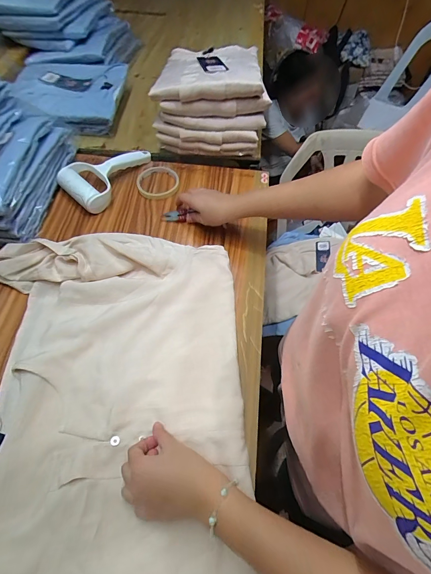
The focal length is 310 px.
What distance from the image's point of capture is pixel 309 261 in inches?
41.85

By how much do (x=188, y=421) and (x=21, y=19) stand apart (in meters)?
0.950

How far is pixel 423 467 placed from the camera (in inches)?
5.60

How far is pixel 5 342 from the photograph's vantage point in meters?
0.479

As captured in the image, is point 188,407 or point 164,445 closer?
point 164,445

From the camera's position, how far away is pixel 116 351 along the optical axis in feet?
1.497

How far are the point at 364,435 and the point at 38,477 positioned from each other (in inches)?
15.50

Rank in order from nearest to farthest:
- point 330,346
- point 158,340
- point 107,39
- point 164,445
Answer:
point 330,346
point 164,445
point 158,340
point 107,39

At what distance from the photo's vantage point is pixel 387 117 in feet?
5.054

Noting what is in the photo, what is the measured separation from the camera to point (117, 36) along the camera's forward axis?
0.833 meters

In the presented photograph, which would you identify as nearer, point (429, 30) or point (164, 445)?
point (164, 445)

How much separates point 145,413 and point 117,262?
0.808 feet

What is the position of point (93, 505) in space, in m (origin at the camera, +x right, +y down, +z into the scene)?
(-0.143, 0.256, 0.361)

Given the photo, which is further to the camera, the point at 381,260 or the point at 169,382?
the point at 169,382

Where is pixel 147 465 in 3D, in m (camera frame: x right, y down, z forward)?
(-0.074, 0.194, 0.335)

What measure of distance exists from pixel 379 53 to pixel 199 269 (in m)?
2.044

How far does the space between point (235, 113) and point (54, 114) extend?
0.384m

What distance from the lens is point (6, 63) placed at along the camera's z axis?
76.7 centimetres

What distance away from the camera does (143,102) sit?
78.1 centimetres

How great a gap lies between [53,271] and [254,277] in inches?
13.23

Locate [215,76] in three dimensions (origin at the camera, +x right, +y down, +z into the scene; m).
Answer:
(0.000, -0.391, 0.574)

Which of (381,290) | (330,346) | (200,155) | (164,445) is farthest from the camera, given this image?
(200,155)

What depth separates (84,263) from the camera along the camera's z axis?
20.12 inches
